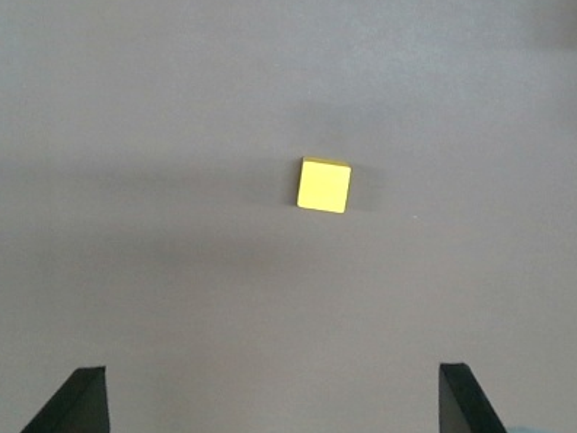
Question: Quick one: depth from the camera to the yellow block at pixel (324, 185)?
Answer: 58.7 cm.

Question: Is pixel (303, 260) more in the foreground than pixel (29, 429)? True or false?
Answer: False.

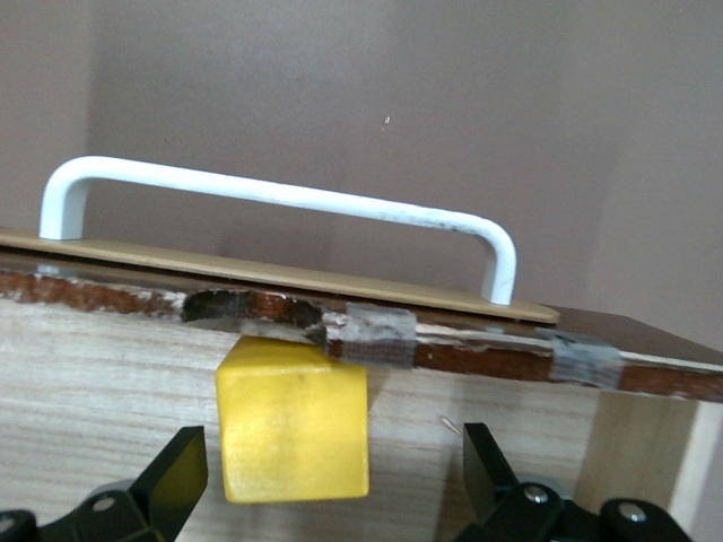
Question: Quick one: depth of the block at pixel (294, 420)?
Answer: 13.5 cm.

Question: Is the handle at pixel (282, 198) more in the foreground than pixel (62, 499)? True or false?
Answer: True.

